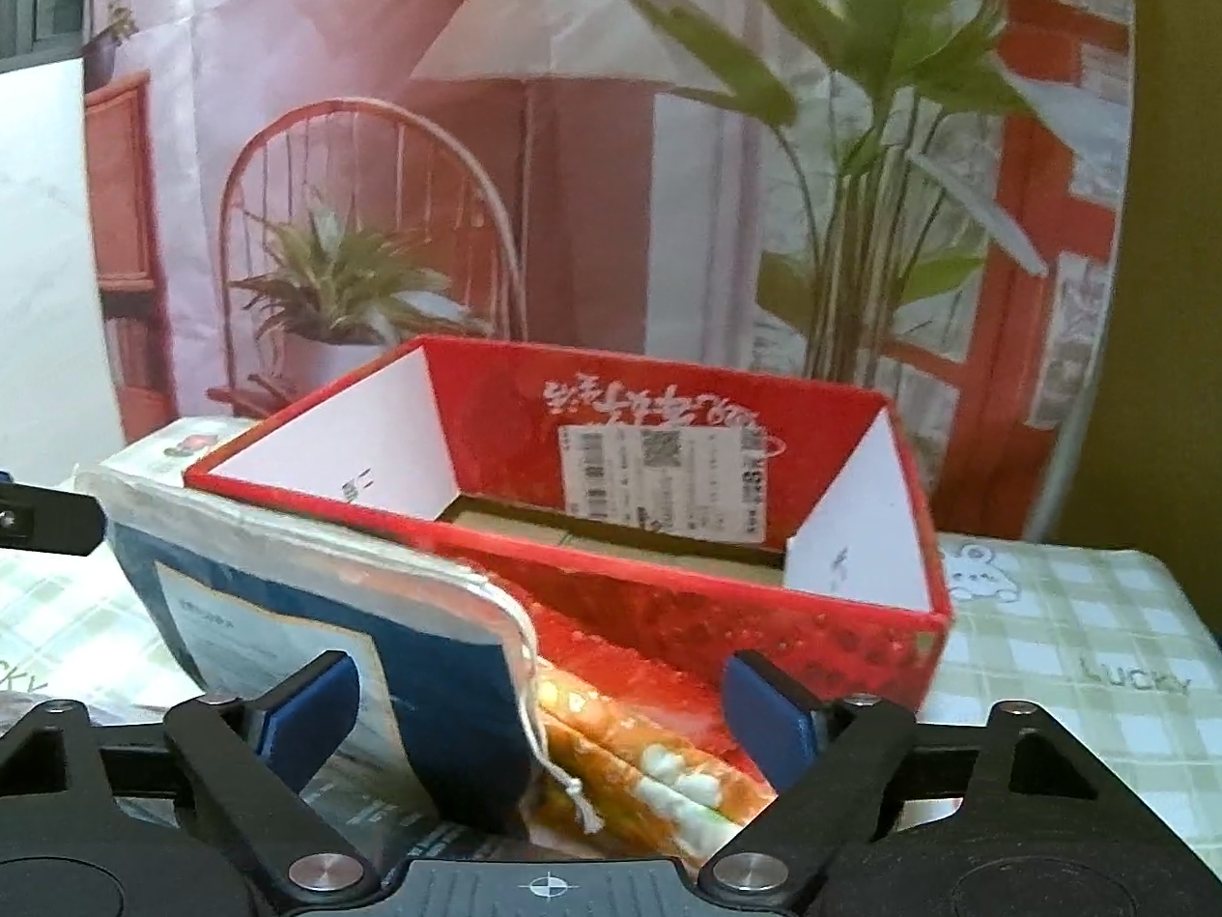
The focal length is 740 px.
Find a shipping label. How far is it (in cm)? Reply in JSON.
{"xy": [667, 481], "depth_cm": 46.5}
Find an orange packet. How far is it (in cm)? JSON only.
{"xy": [652, 772], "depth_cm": 17.4}
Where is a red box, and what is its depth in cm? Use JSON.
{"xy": [768, 618], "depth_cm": 22.5}
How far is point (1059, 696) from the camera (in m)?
0.339
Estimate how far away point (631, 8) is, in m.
0.488
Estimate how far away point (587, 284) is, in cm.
62.4
